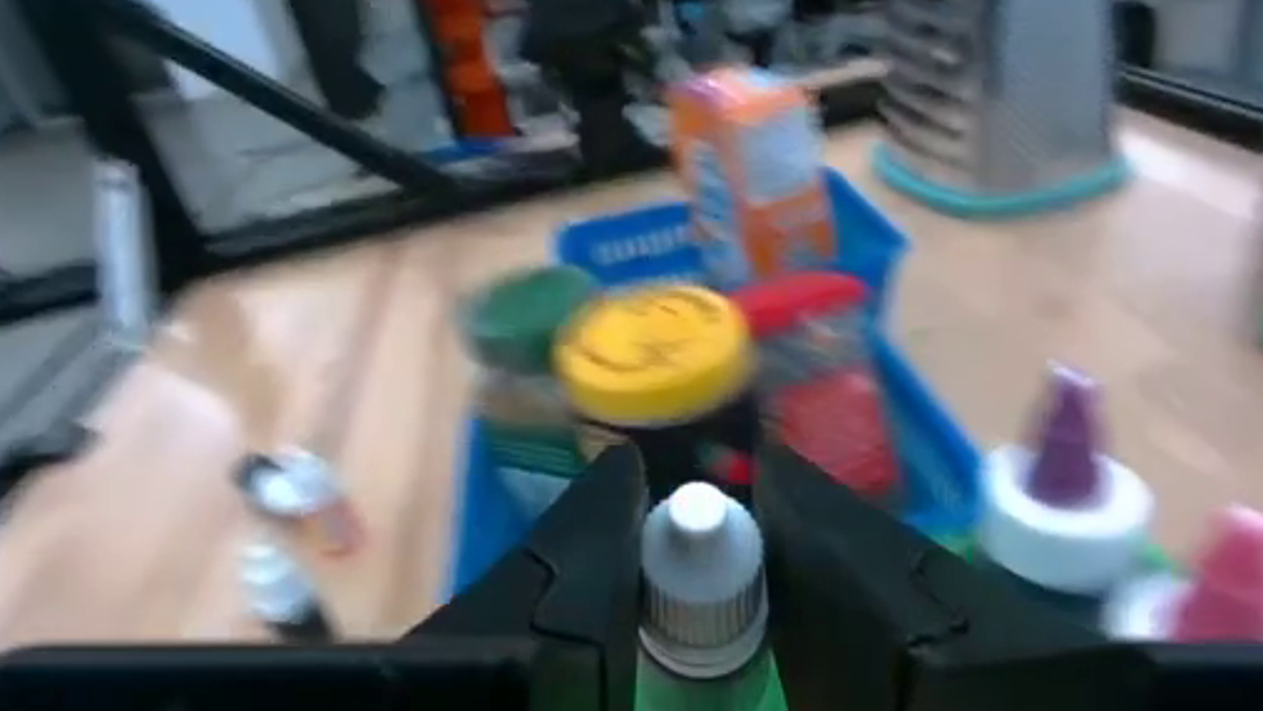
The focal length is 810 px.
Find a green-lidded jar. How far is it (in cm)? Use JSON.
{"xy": [535, 299], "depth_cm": 24.6}
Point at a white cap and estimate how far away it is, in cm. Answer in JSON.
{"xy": [704, 600], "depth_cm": 8.4}
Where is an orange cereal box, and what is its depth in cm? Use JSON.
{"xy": [744, 115], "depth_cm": 32.5}
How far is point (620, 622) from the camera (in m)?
0.068
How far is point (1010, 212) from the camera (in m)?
0.460
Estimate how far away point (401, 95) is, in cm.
278.9
